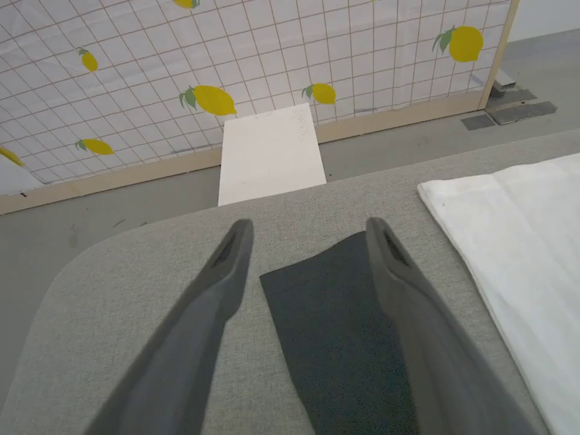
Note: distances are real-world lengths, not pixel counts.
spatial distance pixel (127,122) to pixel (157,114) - 3.2 inches
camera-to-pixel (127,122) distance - 29.1 inches
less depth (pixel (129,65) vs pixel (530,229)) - pixel (530,229)
